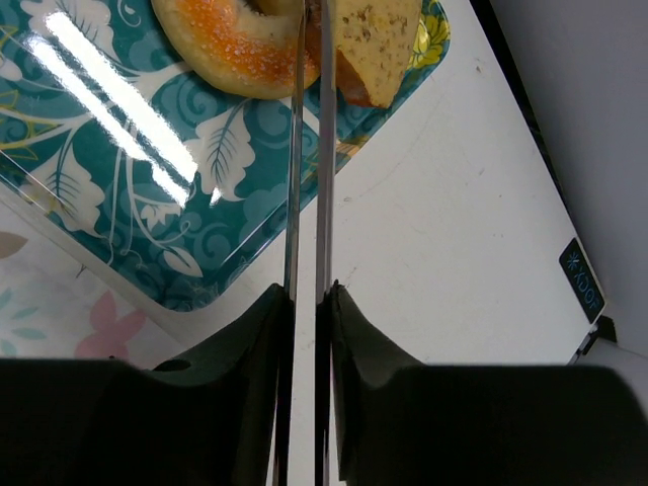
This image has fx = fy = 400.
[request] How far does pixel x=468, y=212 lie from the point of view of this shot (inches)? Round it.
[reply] It's 13 in away.
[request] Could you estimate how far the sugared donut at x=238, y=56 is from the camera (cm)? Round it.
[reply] About 20 cm from the camera.
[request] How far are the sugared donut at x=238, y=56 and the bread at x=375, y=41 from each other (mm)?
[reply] Just about 72 mm.
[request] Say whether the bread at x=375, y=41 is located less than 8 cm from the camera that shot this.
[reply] No
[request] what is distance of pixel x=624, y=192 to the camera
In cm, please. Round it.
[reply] I'd estimate 34 cm.
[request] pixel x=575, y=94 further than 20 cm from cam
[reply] Yes
